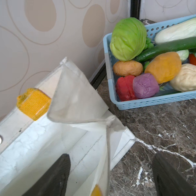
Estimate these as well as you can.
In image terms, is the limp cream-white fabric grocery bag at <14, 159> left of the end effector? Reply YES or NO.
YES
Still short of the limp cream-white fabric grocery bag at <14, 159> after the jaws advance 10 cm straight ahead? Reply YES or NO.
NO
